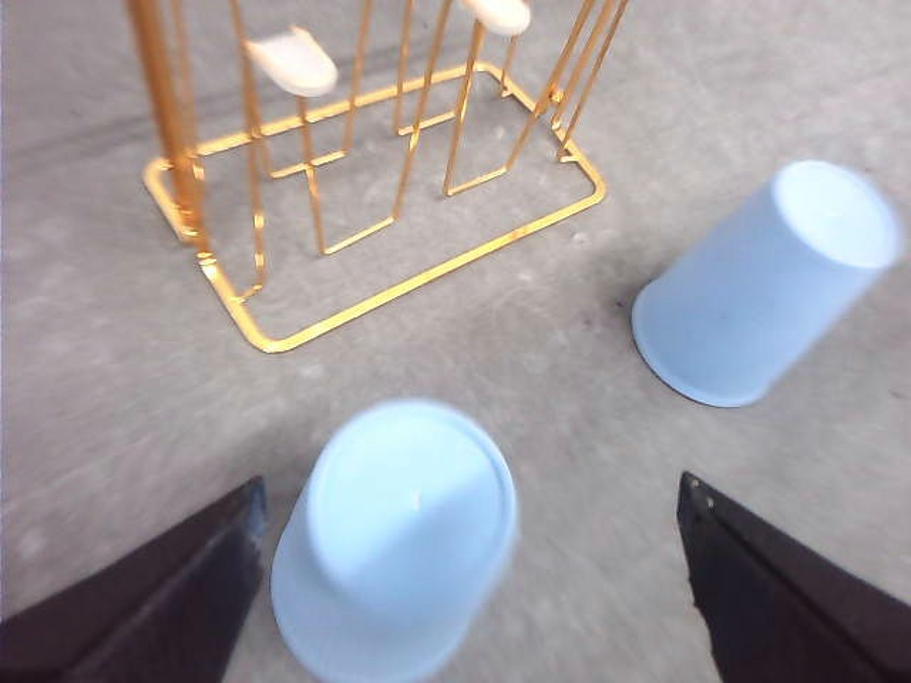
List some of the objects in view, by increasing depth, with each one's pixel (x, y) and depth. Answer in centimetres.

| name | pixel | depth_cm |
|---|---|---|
| light blue cup | [402, 528] | 16.9 |
| light blue cup | [735, 312] | 29.4 |
| gold wire rack | [282, 135] | 37.0 |

